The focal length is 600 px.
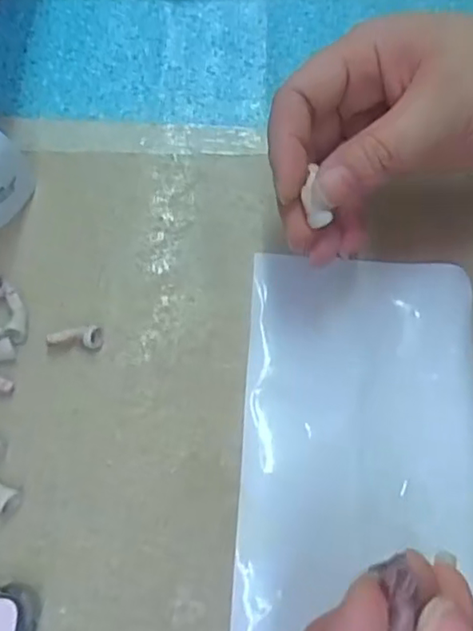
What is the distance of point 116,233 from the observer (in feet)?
0.912

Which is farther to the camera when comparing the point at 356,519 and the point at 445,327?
the point at 445,327

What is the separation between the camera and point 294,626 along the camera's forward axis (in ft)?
0.748

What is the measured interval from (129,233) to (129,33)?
12.6cm

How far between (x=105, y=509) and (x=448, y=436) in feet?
0.469

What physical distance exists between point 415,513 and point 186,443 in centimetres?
9.4

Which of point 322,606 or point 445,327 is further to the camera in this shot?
point 445,327

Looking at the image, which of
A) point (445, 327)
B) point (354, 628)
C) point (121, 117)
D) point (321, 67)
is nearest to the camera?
point (354, 628)

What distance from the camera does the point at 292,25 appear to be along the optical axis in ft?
1.075

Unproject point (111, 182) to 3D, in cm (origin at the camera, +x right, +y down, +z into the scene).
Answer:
(-6.2, -6.6, 28.7)

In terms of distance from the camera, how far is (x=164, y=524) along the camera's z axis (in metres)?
0.239

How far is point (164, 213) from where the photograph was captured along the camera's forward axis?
0.283 meters

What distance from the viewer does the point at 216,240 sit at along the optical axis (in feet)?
0.918

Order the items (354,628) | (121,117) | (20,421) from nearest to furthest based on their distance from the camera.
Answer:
(354,628)
(20,421)
(121,117)

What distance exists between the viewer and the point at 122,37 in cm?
31.8

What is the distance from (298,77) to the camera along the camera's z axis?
0.222m

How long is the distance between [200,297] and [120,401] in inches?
2.25

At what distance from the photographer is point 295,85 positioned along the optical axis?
223 mm

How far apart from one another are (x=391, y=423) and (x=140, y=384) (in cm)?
10.7

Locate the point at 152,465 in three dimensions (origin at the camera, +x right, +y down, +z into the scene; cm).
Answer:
(-3.4, 5.9, 24.6)

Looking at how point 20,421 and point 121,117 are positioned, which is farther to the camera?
point 121,117

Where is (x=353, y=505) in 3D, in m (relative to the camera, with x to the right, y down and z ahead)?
(0.046, 0.073, 0.246)

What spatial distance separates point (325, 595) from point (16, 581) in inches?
4.49
